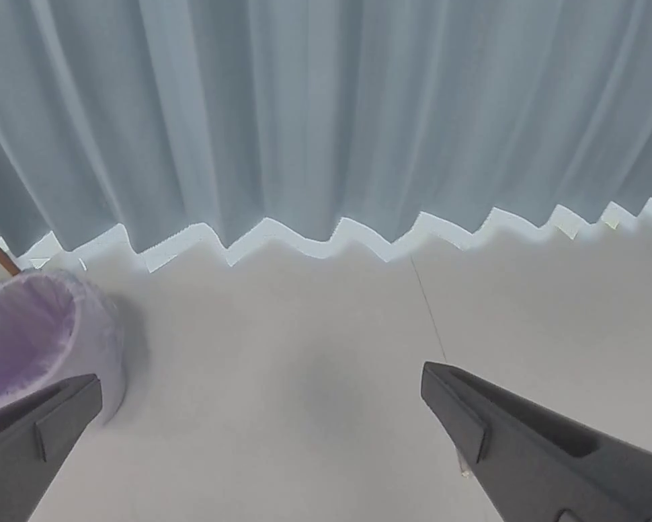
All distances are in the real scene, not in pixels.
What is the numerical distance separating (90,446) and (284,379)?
380 millimetres

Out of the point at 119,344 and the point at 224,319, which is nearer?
the point at 119,344

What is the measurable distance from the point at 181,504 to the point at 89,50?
0.751m

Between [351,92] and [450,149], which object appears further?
[450,149]

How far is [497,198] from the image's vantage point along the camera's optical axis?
0.773m

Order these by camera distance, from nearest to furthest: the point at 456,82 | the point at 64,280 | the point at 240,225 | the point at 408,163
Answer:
the point at 64,280 → the point at 456,82 → the point at 408,163 → the point at 240,225

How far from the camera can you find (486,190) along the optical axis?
2.419 feet

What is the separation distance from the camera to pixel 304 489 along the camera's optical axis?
0.514 m

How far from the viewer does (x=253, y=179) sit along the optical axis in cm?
72.5

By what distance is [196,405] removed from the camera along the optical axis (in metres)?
0.587

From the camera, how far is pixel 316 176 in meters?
0.666

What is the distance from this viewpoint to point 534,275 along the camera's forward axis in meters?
0.801

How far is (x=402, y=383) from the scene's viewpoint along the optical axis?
0.644m

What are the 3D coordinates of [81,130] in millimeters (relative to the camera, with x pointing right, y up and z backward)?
(-434, 224, -494)

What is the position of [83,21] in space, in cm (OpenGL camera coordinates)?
(-36.3, 35.9, -36.8)

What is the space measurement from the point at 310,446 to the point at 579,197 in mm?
832

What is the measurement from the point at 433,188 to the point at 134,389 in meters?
0.736

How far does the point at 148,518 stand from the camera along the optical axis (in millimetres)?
451

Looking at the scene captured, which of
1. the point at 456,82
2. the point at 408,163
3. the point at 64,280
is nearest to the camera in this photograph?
the point at 64,280

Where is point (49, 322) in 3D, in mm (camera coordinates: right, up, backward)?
(-459, -121, -476)

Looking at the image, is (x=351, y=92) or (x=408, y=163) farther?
(x=408, y=163)

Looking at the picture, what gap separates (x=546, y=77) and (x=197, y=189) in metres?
0.742

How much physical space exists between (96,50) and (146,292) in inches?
20.53
